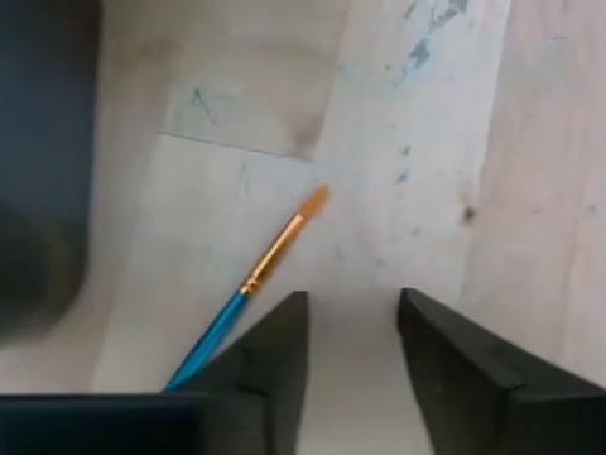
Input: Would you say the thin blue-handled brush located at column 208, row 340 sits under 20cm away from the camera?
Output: Yes
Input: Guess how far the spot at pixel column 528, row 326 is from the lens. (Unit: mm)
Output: 104mm
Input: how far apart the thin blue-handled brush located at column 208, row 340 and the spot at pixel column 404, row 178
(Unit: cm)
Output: 6.6cm
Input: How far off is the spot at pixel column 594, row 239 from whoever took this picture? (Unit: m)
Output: 0.104m
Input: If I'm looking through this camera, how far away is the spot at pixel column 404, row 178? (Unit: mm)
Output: 107mm
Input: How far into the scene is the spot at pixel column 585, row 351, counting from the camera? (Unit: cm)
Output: 10.2cm
